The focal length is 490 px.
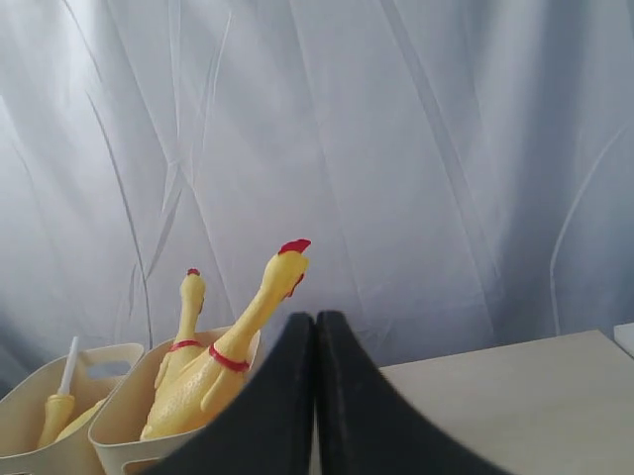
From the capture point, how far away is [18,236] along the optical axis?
0.95m

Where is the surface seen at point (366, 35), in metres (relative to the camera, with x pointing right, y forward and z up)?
(0.079, 0.777, 0.289)

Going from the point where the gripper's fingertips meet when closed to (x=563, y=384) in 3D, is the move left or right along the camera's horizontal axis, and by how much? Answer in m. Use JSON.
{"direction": "right", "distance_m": 0.341}

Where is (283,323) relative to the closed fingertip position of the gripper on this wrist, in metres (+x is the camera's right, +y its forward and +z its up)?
(-0.062, 0.833, -0.176)

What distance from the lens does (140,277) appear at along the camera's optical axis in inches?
37.19

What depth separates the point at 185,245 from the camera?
916 mm

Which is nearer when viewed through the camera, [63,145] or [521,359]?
[521,359]

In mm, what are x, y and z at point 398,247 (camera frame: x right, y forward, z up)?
(151, 888, -56)

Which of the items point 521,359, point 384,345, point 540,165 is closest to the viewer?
point 521,359

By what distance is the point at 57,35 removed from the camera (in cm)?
82.6

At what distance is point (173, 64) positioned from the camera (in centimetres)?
81.3

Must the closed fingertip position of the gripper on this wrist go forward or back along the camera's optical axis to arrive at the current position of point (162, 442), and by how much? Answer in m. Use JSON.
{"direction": "forward", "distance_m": 0.392}

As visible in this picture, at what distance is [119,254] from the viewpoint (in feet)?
3.07

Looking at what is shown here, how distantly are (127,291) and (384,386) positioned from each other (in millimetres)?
959

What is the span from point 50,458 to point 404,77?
0.71 m

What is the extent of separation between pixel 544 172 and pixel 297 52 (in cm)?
45.8

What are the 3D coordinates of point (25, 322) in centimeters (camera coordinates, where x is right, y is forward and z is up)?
(-59.8, 101.5, -21.7)

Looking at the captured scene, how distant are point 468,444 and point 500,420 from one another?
0.06 metres

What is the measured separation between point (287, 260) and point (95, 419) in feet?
0.97

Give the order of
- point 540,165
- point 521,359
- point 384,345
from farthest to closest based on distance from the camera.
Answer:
point 384,345 > point 540,165 > point 521,359

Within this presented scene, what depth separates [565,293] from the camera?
90.2 centimetres

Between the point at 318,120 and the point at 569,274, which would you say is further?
the point at 569,274

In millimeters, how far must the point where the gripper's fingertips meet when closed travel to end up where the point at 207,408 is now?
453

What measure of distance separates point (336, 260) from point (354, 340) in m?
0.81

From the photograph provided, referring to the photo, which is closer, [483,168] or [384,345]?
[483,168]

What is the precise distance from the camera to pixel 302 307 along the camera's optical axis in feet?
3.08

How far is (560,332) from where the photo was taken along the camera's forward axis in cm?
92.7
